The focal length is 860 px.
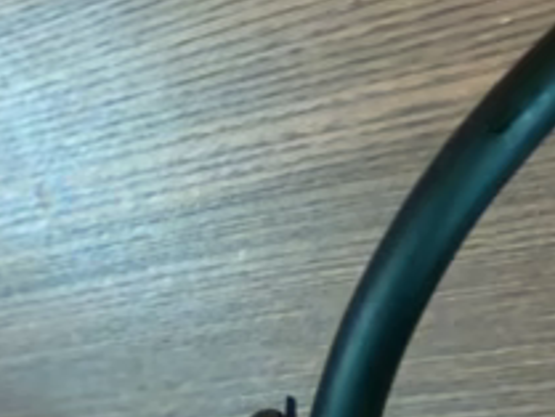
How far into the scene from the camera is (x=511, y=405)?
0.191 metres

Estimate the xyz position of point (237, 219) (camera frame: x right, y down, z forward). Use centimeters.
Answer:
(-0.9, 0.2, 21.0)

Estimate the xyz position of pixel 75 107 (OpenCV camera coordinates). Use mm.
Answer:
(-51, -26, 223)

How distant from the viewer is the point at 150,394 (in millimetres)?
225

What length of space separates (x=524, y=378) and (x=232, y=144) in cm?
8.6

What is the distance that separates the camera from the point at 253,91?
204 millimetres

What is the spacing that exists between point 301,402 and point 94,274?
63 millimetres

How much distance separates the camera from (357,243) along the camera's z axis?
0.655 ft

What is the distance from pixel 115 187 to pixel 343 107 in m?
0.064

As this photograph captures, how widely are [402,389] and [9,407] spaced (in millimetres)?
110

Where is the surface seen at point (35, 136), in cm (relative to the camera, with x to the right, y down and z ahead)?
(-6.3, -1.9, 22.8)

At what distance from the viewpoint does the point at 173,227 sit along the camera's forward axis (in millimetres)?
216

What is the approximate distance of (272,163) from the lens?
20.5 cm

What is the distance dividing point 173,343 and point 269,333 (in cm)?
2.6

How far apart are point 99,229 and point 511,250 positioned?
0.103 m

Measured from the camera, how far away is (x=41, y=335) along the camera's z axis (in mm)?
235

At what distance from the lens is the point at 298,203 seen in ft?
0.668

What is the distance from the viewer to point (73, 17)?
22.0cm
